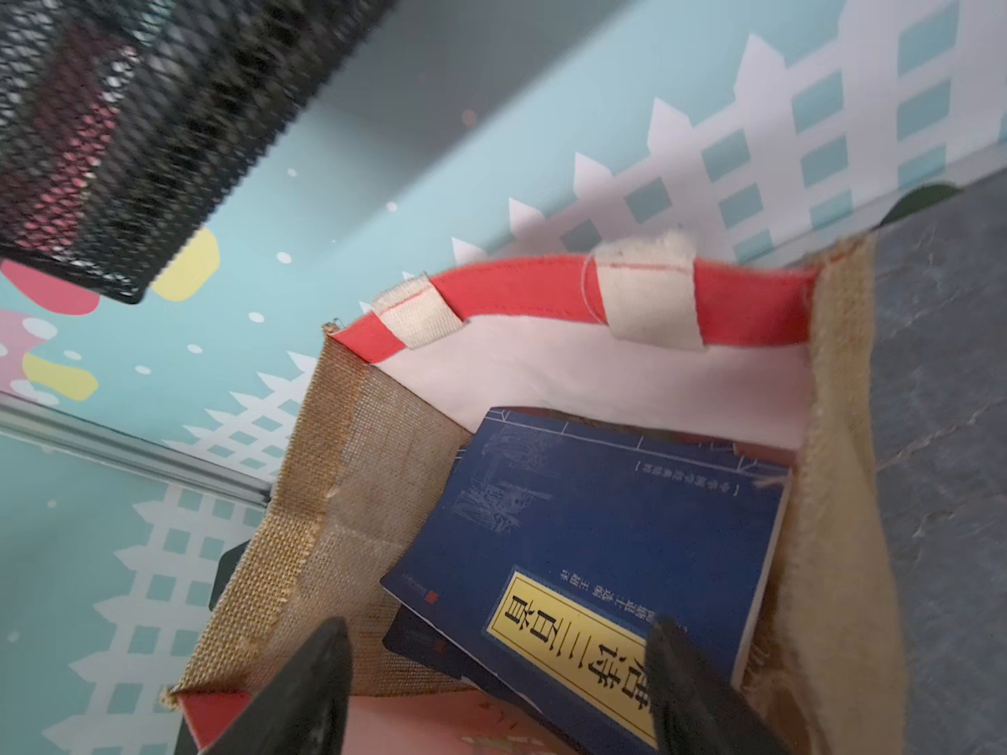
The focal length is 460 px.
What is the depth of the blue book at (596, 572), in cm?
21.4
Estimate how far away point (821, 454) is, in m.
0.101
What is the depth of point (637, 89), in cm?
30.6
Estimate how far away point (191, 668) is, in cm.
19.9
